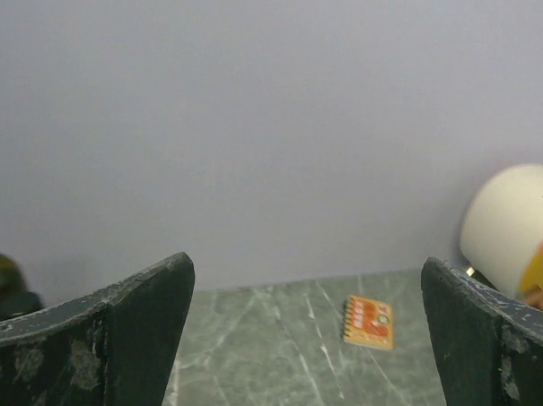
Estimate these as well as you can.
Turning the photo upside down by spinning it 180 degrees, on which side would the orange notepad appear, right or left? left
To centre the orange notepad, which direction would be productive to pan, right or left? right
